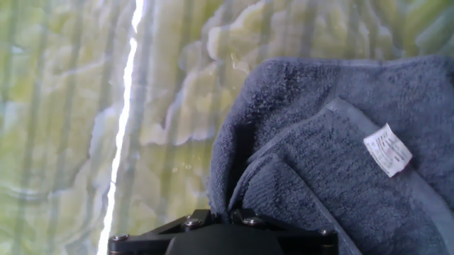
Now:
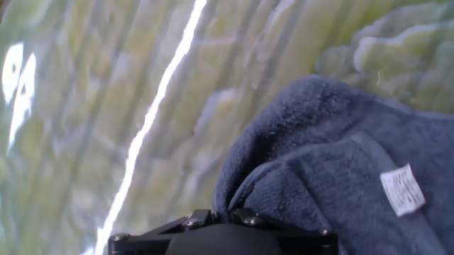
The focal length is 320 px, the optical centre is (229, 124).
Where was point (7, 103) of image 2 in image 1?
out of view
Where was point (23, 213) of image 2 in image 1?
out of view
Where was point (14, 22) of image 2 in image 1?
out of view
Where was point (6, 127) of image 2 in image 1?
out of view
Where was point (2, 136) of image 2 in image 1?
out of view
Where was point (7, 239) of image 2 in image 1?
out of view
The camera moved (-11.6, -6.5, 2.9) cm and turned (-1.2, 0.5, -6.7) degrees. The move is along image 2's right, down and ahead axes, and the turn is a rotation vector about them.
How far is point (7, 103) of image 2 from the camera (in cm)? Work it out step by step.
Match in image 1: out of view, so can't triangulate
Estimated depth ~ 33.6 cm
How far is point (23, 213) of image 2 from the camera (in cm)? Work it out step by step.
Match in image 1: out of view, so can't triangulate
Estimated depth ~ 33.3 cm
